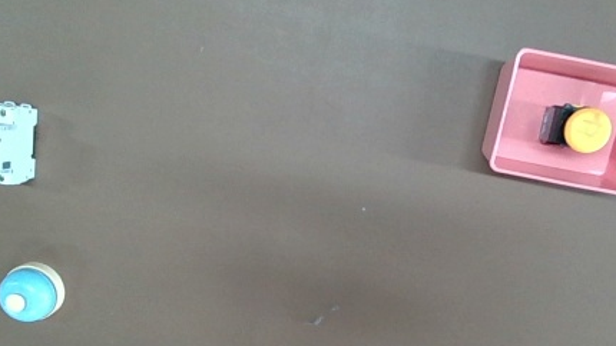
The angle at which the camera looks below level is 81 deg.
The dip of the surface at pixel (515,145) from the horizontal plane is 1 deg.
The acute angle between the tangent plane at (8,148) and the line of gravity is 8 deg.
